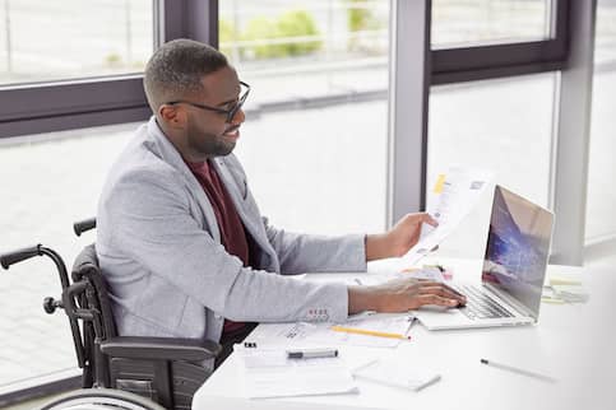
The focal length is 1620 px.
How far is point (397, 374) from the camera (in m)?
3.047
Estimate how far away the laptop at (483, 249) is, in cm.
336.9
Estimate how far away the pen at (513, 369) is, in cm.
301.5
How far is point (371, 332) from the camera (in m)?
3.272
